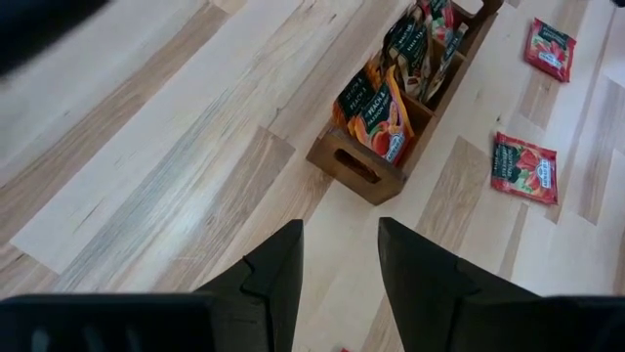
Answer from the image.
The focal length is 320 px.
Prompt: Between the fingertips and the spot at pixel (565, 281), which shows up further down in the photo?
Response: the spot at pixel (565, 281)

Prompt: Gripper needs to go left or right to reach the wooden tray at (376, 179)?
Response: right

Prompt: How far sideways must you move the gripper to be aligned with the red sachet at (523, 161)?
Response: right 8 in

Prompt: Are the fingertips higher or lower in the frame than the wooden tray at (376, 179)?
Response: lower

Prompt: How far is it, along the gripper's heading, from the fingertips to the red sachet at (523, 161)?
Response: 9 in

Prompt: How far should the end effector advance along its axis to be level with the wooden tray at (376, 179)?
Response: 6 in

